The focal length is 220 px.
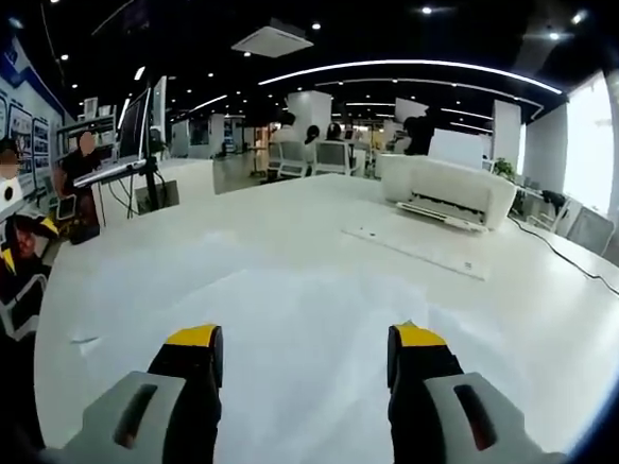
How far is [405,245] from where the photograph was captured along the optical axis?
394mm

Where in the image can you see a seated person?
(79, 171)

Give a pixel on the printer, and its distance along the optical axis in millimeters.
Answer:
[447,186], 548 millimeters

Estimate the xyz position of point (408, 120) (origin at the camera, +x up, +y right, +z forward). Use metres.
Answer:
(1.288, 1.157, 2.187)

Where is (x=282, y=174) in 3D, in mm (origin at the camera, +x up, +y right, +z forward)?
(848, -391, 3218)

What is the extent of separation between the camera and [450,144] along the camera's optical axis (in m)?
0.704

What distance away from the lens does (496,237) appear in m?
0.434

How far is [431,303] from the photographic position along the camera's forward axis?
242 mm

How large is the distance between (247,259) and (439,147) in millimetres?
819

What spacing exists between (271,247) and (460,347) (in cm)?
31.4

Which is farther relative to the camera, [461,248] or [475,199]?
[475,199]

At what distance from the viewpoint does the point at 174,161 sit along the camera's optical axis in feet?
6.805

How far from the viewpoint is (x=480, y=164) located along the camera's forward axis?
25.03 inches

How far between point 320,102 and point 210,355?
6.085 m

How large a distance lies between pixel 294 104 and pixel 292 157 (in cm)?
300.7

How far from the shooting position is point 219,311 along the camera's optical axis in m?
0.223

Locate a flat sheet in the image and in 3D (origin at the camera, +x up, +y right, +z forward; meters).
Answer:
[420, 247], at (-0.031, 0.209, 0.383)

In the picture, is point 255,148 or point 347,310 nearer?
point 347,310

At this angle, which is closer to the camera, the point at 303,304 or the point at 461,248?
the point at 303,304

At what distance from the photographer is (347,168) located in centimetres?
259.0
